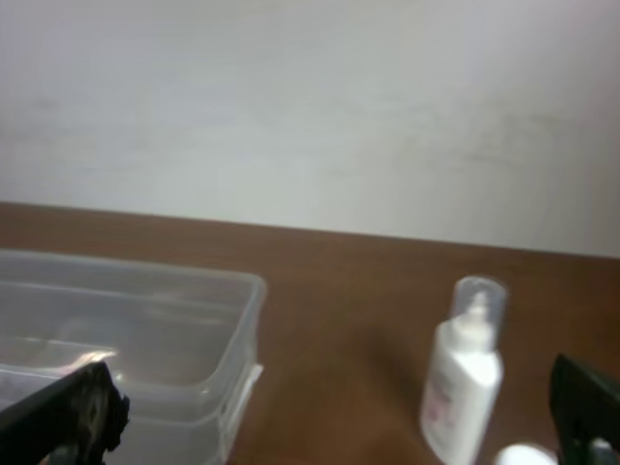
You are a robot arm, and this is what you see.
Q1. Of the two upright gridlines in a rule-of-thirds overlay, which one, right or left, is more distant from the container located at 18,315?
A1. right

Q2. If the camera were rotated 180 degrees about its viewing axis, would the white bottle located at 466,366 appear to the right of the gripper?
A2. no

